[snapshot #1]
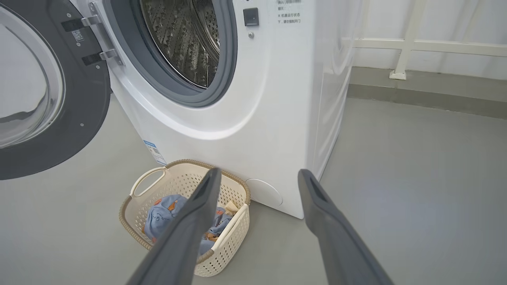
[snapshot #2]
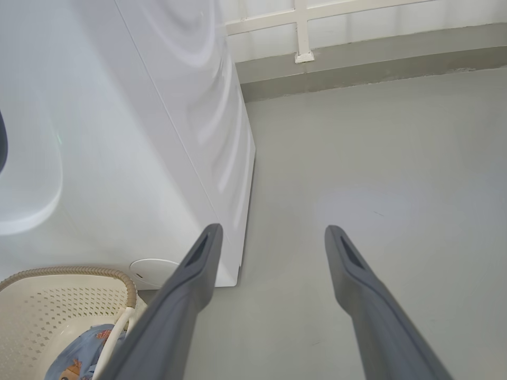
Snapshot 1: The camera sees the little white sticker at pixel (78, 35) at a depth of 16 inches.
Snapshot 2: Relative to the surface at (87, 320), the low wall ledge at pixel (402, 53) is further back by 14 inches.
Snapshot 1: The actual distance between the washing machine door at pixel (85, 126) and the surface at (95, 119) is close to 1 inch.
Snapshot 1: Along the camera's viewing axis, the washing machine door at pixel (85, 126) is 19 inches out.
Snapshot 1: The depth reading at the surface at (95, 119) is 19 inches.
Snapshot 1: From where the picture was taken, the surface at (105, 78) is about 18 inches away.
